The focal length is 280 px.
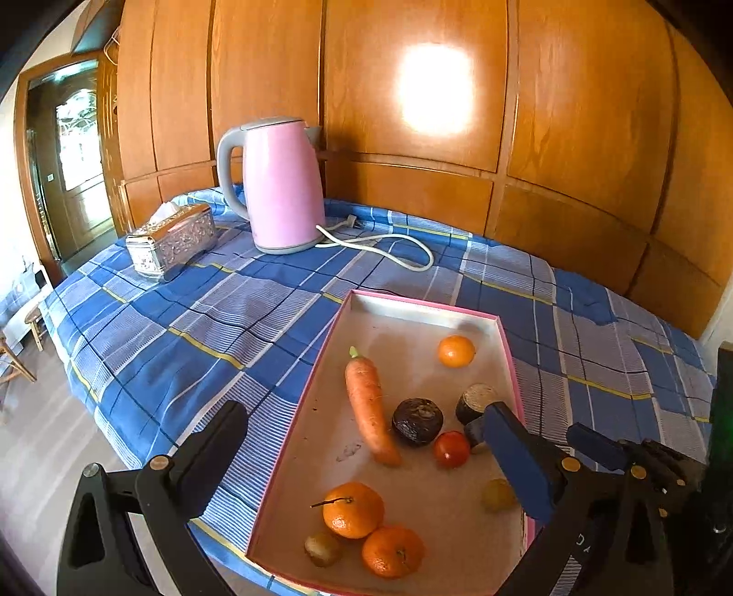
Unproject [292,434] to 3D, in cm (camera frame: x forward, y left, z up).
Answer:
(19.3, 5.3, -8.5)

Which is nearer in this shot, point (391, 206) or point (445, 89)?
point (445, 89)

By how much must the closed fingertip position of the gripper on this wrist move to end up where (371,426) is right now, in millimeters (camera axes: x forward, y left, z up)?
(76, -6, -47)

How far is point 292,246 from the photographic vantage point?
1.540 feet

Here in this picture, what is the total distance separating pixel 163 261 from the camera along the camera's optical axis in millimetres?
397

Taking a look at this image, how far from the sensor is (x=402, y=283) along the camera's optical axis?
408 mm

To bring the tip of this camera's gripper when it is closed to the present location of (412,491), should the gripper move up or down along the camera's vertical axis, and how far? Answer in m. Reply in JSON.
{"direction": "down", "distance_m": 0.095}

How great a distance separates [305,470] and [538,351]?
304mm

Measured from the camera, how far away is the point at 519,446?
0.245 ft

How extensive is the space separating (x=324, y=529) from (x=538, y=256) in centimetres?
58.7

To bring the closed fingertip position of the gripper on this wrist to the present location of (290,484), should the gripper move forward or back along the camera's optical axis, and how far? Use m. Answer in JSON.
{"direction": "forward", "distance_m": 0.050}

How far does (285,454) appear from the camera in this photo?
0.180 m

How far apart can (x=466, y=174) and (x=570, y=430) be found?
0.487m

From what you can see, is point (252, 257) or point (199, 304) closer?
point (199, 304)

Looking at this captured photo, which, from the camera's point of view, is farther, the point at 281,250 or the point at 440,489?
the point at 281,250

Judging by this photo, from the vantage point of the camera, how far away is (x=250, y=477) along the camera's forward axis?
0.187 meters

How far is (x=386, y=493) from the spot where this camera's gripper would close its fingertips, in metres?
0.108

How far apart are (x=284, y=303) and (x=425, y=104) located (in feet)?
1.463

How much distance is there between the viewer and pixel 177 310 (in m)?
0.349

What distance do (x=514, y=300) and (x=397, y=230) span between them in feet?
0.937

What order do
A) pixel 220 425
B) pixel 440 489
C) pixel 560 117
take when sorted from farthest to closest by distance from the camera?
1. pixel 560 117
2. pixel 440 489
3. pixel 220 425

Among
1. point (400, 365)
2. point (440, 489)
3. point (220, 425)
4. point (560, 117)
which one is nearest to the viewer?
point (220, 425)

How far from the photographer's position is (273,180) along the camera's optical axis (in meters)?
0.400

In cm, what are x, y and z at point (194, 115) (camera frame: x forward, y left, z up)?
(55.8, 50.6, 60.9)

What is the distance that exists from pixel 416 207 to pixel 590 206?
0.373m

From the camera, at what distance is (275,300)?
0.367 meters

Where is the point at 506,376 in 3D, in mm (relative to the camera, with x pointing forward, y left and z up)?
(254, -143, -57)
